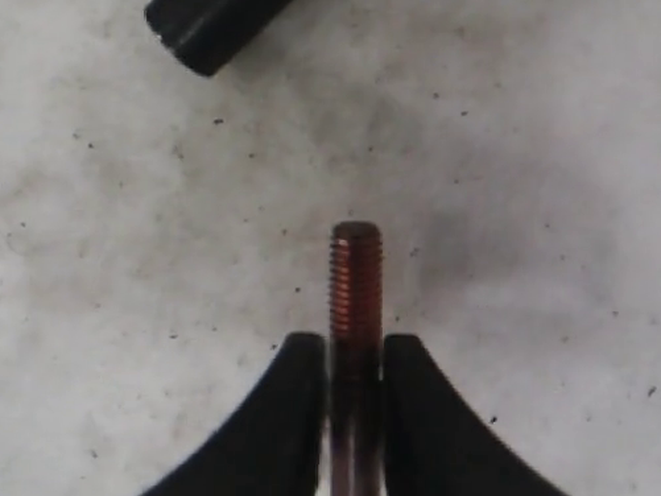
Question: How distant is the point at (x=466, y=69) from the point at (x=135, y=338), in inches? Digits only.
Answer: 3.7

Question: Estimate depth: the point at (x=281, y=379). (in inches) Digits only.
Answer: 3.8

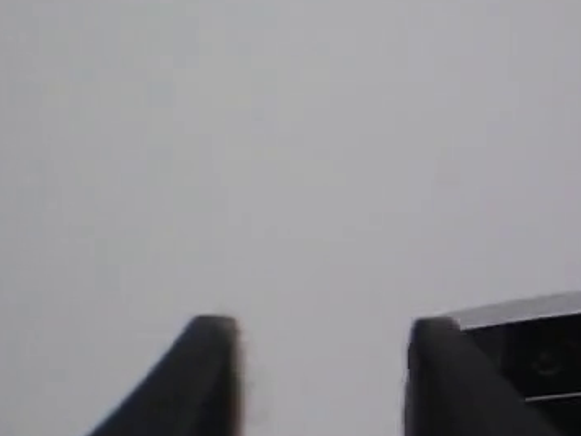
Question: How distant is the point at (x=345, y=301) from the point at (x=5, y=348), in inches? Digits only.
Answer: 9.4

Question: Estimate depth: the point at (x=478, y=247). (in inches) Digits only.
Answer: 20.6

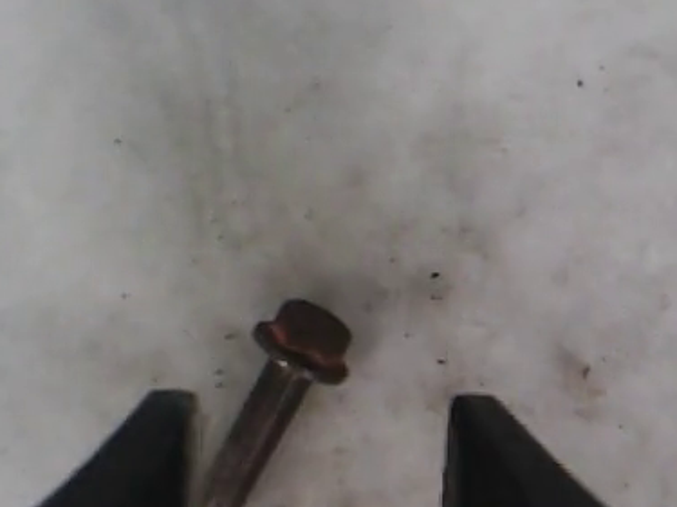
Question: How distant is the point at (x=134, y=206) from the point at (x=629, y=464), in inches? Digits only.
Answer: 4.0

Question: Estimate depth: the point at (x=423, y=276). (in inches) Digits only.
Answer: 6.4

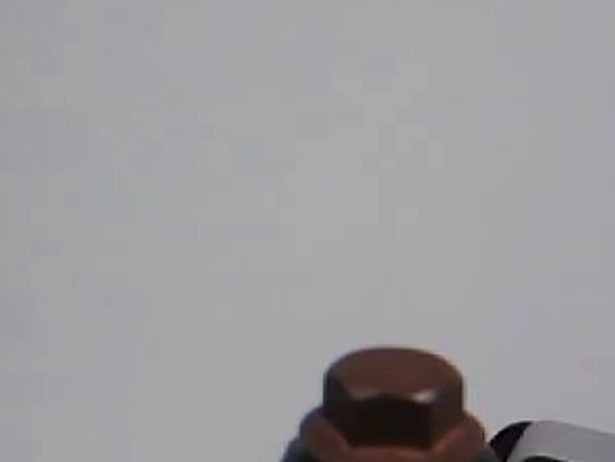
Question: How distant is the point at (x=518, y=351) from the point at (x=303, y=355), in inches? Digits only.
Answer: 5.5

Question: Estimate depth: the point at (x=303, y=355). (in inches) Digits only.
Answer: 26.0

